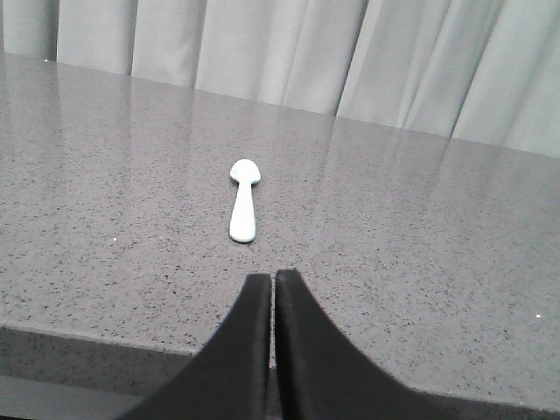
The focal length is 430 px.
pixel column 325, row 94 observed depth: 82.3 cm.
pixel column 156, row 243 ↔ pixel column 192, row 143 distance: 24.0 cm.
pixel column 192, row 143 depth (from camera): 54.8 cm.
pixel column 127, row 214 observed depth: 36.1 cm.
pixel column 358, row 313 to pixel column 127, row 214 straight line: 19.9 cm.
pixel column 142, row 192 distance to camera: 40.1 cm.
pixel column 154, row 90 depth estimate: 74.5 cm.
